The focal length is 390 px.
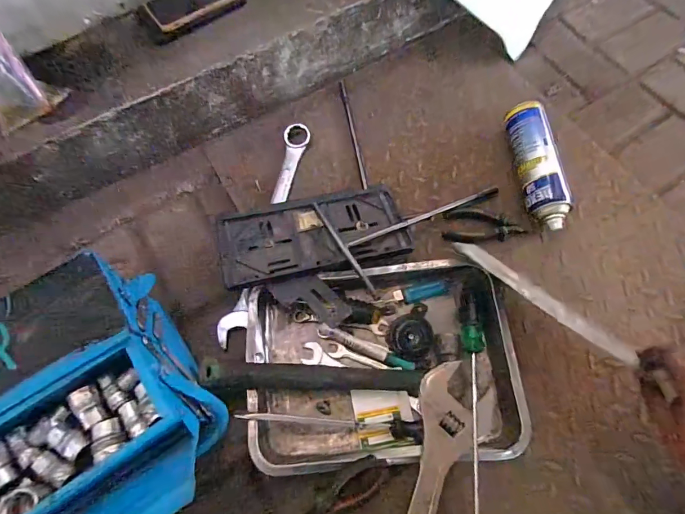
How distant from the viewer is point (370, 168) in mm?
684

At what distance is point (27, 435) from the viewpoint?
0.373 m

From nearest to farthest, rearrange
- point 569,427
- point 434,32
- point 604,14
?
point 569,427 < point 434,32 < point 604,14

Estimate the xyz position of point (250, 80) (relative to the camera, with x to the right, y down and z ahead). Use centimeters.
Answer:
(-15.8, -30.3, 67.1)

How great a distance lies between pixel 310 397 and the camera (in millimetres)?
544

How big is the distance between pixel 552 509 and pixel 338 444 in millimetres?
281

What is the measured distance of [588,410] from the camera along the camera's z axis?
0.532 m

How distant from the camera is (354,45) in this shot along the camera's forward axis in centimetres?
72.6

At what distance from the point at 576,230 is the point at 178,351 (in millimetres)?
628

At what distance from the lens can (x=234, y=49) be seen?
0.663m

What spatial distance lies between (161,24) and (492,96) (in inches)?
23.88

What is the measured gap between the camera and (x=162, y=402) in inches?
14.54

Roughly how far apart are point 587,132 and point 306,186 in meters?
0.525

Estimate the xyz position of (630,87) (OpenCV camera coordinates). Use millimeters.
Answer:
(551, -324, 747)

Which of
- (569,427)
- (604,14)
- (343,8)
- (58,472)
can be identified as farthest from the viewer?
(604,14)

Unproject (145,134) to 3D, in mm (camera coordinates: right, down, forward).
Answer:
(-321, -200, 636)

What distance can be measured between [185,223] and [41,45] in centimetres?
32.5

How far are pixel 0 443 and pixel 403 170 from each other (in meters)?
0.626

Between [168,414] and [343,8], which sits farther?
[343,8]

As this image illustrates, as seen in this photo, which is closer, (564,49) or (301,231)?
(301,231)

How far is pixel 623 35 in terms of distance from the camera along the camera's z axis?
2.750 ft

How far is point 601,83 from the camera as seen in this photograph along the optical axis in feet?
2.504

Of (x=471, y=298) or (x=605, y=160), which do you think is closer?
(x=471, y=298)
